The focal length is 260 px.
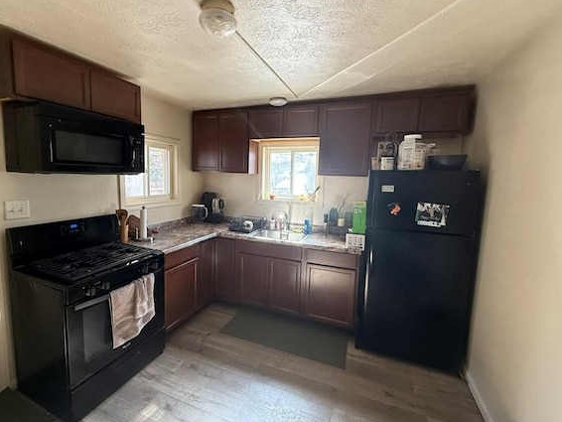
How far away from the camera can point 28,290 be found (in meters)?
1.60

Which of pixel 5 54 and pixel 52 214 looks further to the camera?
pixel 52 214

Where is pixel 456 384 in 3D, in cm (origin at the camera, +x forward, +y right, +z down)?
(212, 131, 130)

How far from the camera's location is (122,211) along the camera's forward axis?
7.78 feet

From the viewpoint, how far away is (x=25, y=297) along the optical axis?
1.63 metres

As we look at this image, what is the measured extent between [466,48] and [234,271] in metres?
2.68

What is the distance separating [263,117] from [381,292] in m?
2.13

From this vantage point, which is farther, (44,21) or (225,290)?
(225,290)

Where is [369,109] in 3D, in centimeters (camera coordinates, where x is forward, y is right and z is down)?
(257, 85, -98)

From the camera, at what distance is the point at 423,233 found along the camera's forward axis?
2.12 meters

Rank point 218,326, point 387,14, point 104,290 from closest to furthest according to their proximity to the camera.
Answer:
point 387,14
point 104,290
point 218,326

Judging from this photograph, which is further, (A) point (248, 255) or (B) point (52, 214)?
(A) point (248, 255)

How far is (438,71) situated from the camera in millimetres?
2006

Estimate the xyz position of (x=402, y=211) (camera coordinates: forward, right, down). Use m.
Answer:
(2.14, 0.95, 0.00)

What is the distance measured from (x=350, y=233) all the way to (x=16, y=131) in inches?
103

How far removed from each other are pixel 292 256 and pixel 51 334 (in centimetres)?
191

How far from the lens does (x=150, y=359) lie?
2.12 meters

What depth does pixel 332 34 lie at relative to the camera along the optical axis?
145 cm

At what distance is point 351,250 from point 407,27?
5.62 ft

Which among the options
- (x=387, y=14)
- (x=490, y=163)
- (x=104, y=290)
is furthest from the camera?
(x=490, y=163)

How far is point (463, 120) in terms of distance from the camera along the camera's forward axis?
2.32 m

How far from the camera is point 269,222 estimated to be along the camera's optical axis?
132 inches

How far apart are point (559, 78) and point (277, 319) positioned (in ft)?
8.95
